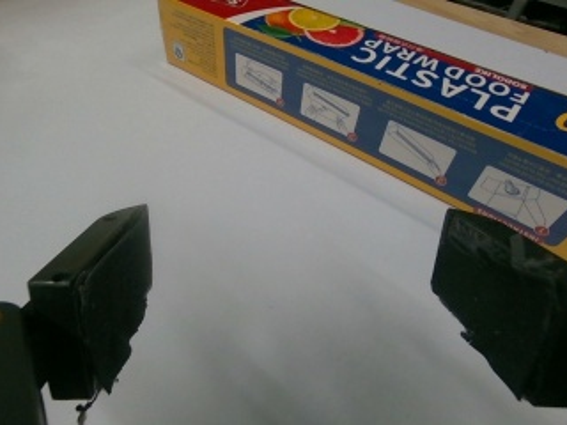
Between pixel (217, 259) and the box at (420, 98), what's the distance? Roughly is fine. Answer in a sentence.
I'd say 5 inches.
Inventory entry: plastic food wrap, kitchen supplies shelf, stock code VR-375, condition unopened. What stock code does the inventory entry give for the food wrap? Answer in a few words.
VR-375
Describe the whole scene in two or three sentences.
A long cardboard carton of plastic food wrap lies on a plain white surface, with its printed text appearing upside down. Its colourful packaging shows citrus fruit and a row of instruction pictures. Two dark gripper jaws reach in from the left and right sides with empty space between them.
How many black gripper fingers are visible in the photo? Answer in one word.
Two
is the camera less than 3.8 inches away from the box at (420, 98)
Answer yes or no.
No.
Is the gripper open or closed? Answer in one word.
Open
